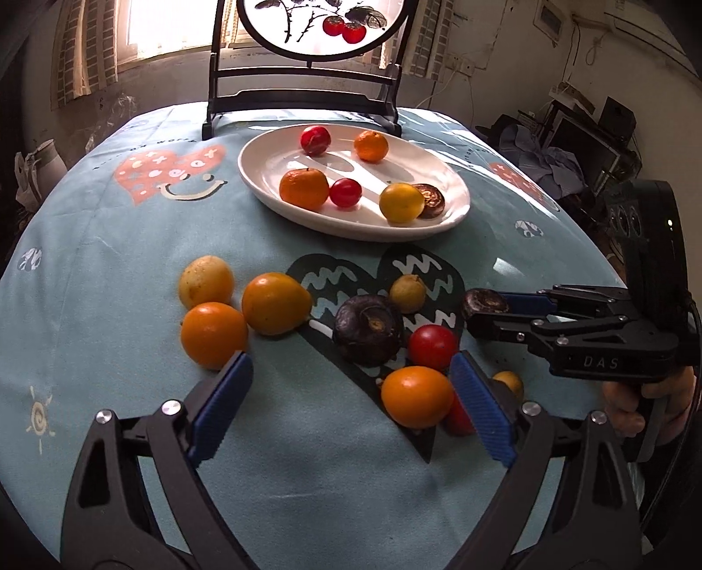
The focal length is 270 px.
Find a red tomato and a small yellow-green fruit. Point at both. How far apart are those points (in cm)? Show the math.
Red tomato: at (432, 347), depth ≈ 14.9 cm
Small yellow-green fruit: at (408, 293), depth ≈ 17.8 cm
Difference in the image plane ≈ 3.2 cm
Depth difference = 17.8 − 14.9 = 2.9 cm
Straight-line distance = √(difference in the image plane² + depth difference²) = √(3.2² + 2.9²) = 4.3 cm
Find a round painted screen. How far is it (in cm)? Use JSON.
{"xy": [307, 66], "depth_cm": 37.0}
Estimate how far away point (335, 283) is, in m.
0.196
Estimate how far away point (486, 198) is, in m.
0.336
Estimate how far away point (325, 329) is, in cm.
17.2
